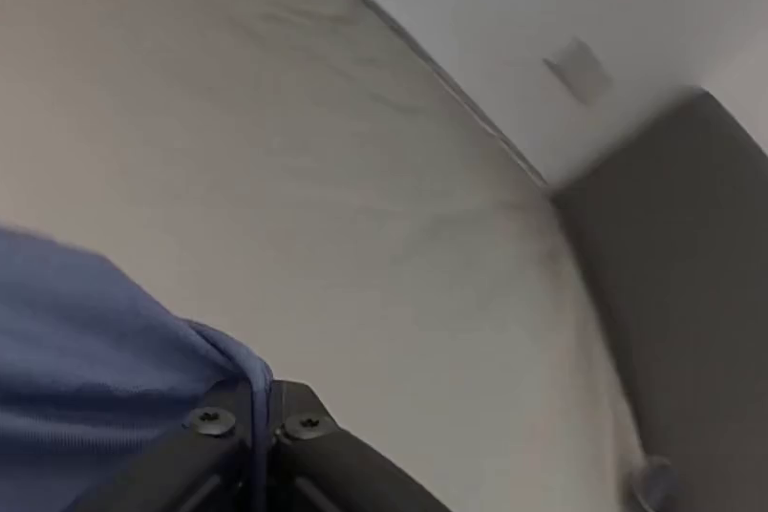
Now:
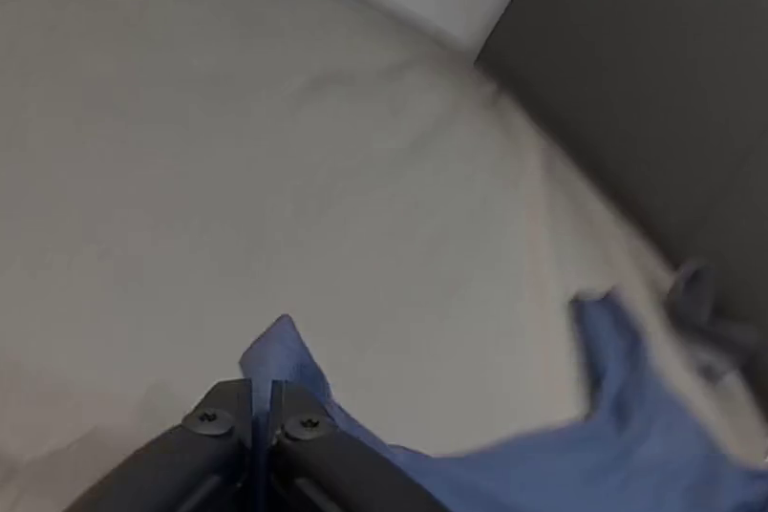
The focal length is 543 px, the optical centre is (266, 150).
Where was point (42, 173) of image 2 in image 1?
[241, 302]
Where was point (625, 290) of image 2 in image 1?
[601, 458]
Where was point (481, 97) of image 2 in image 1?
[546, 248]
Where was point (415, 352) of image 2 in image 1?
[442, 490]
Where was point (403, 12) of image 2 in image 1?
[505, 136]
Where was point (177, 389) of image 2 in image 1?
hidden
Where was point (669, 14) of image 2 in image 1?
[732, 236]
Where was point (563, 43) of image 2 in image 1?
[633, 219]
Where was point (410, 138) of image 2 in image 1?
[484, 293]
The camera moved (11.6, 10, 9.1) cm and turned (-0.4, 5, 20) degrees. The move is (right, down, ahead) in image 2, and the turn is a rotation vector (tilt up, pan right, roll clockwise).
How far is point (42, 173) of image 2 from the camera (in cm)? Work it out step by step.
In image 1: (241, 302)
Lens distortion: too large to triangulate
Depth by eye ≈ 29.5 cm
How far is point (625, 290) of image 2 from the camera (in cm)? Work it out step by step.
In image 1: (601, 458)
Lens distortion: too large to triangulate
Depth by eye ≈ 58.1 cm
